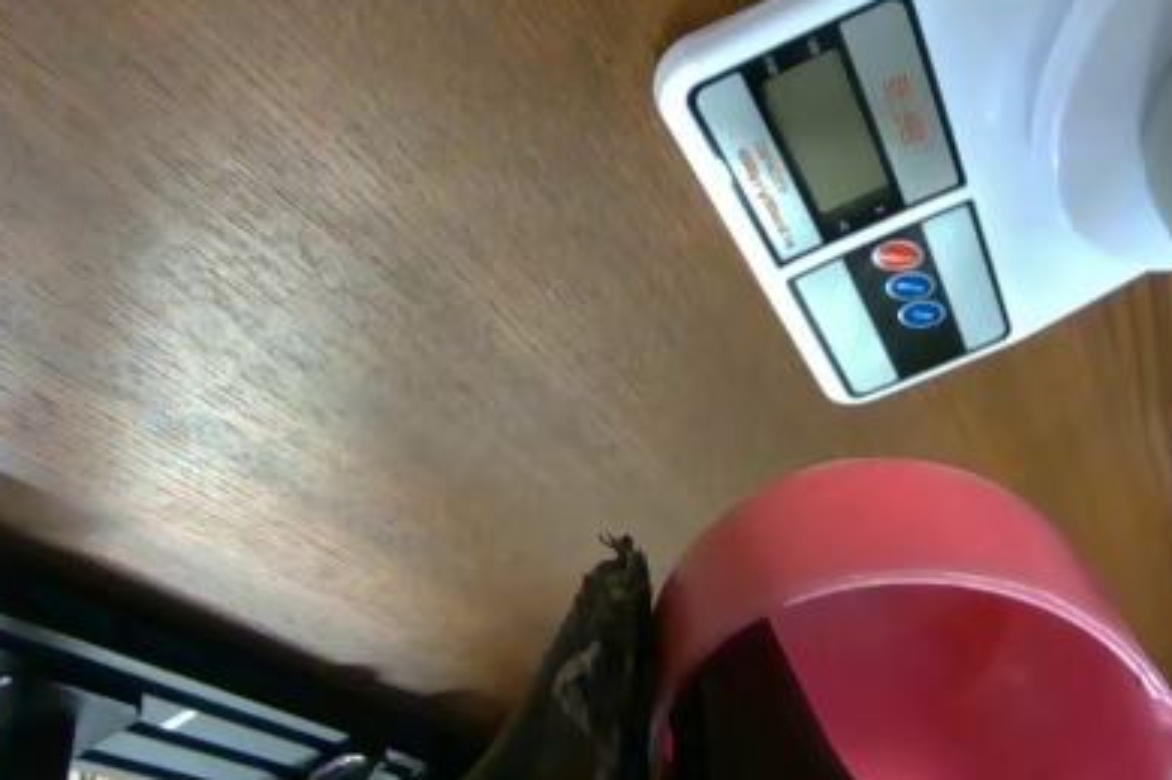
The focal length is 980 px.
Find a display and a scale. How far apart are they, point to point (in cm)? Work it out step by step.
Display: at (811, 91), depth: about 23.5 cm
Scale: at (905, 112), depth: about 24.5 cm
Offset across the image: about 2.5 cm
Depth offset = 24.5 - 23.5 = 1.0 cm
Distance = sqrt(offset across the image^2 + depth offset^2) = sqrt(2.5^2 + 1.0^2) = 2.7 cm
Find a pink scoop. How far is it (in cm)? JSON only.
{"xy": [992, 700], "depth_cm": 10.3}
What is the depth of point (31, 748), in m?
0.282
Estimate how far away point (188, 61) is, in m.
0.205
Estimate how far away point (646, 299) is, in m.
0.289
